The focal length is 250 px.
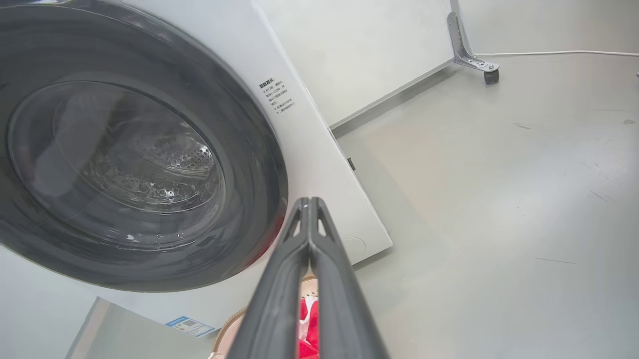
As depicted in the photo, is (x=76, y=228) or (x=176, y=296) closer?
(x=76, y=228)

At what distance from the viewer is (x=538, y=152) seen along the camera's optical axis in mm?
610

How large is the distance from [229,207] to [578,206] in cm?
68.6

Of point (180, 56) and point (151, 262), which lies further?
point (151, 262)

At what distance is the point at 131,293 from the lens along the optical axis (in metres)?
0.530

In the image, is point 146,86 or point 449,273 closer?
point 146,86

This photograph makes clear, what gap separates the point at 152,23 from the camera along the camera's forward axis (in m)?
0.263

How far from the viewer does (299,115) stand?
371 mm

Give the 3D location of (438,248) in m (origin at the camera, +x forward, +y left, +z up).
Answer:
(0.579, -0.278, -0.117)

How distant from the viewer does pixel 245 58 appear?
315mm

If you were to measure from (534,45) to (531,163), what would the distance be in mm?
644

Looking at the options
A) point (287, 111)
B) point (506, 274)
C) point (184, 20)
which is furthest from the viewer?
point (506, 274)

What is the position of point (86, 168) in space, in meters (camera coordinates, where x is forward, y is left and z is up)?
(0.402, 0.389, 0.051)

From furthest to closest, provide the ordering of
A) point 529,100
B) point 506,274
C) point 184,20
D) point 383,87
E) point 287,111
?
point 383,87 > point 529,100 > point 506,274 > point 287,111 > point 184,20

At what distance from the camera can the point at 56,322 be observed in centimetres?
97.0

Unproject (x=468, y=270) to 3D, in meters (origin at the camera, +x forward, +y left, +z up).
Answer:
(0.511, -0.310, -0.150)

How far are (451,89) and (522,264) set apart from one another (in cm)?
80.2

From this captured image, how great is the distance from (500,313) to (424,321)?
5.27 inches

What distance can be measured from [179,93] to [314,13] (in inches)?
28.90

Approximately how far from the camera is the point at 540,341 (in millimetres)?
378

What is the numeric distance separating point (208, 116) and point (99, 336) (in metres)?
1.287

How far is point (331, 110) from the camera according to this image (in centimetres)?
106.8

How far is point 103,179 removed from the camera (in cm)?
42.2
